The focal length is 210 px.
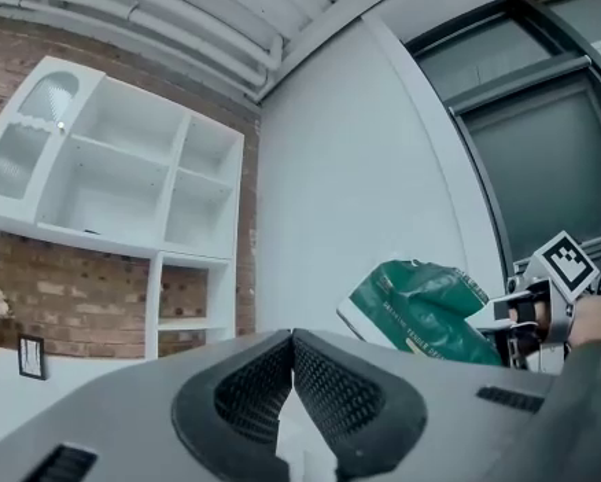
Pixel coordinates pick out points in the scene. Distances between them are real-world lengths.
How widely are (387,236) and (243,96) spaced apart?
151.8 cm

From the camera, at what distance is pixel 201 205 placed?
982mm

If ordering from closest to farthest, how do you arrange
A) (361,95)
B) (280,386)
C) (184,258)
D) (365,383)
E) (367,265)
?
(365,383)
(280,386)
(184,258)
(367,265)
(361,95)

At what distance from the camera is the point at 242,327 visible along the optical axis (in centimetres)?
107.9

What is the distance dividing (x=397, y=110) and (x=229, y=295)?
1.035m

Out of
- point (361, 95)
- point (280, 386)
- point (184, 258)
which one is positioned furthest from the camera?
point (361, 95)

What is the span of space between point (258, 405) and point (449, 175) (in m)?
0.768

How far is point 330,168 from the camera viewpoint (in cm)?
96.1

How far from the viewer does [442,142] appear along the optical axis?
0.599 metres

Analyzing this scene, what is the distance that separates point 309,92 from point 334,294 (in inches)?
48.71

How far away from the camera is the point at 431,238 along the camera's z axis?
2.030 feet

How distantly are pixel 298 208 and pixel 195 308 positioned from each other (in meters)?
0.725

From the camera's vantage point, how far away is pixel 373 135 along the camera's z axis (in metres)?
0.816

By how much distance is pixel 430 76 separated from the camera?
0.853 m

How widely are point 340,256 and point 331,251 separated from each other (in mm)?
53

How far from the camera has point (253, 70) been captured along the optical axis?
44.97 inches

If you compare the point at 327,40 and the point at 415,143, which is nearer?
the point at 415,143

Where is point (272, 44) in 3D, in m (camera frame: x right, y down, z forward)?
(-0.196, -1.446, 1.157)

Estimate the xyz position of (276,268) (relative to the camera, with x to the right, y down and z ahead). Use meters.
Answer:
(-0.129, 0.149, 1.104)

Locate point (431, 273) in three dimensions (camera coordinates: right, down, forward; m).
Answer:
(0.119, 0.031, 0.172)

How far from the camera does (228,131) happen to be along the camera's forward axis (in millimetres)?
908

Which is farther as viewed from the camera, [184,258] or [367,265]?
[367,265]
